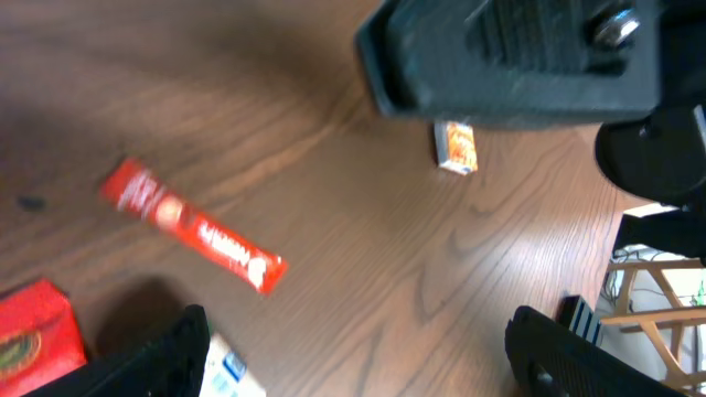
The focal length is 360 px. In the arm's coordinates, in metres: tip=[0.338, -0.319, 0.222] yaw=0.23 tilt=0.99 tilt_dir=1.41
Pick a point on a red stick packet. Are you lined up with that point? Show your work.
Red stick packet: pixel (136, 192)
Where the gripper would land if it went straight down: (217, 345)
Gap right in the picture ≈ -0.072 m
Gap up in the picture ≈ 0.112 m
Picture right, in the arm's axes = (cos(yaw), sin(yaw)) = (cos(0.23), sin(0.23)) = (0.974, 0.228)
Picture up, in the arm's axes = (-sin(yaw), cos(yaw)) = (-0.228, 0.974)
Move = gap right × picture right + gap up × picture up = -0.072 × (0.974, 0.228) + 0.112 × (-0.228, 0.974) = (-0.096, 0.093) m
Goal = tip + move = (0.338, -0.319) + (-0.096, 0.093) = (0.242, -0.226) m
Length of the move = √((-0.096)² + 0.093²) = 0.134 m
Lined up (within 0.02 m)? 0.134 ≥ 0.02, so no
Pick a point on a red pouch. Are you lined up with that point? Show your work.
Red pouch: pixel (42, 354)
Where the gripper would land if it went straight down: (217, 345)
Gap right in the picture ≈ -0.094 m
Gap up in the picture ≈ -0.007 m
Picture right, in the arm's axes = (cos(yaw), sin(yaw)) = (cos(0.23), sin(0.23)) = (0.974, 0.228)
Picture up, in the arm's axes = (-sin(yaw), cos(yaw)) = (-0.228, 0.974)
Move = gap right × picture right + gap up × picture up = -0.094 × (0.974, 0.228) + (-0.007) × (-0.228, 0.974) = (-0.090, -0.028) m
Goal = tip + move = (0.338, -0.319) + (-0.090, -0.028) = (0.248, -0.347) m
Length of the move = √((-0.090)² + (-0.028)²) = 0.094 m
Lined up (within 0.02 m)? 0.094 ≥ 0.02, so no
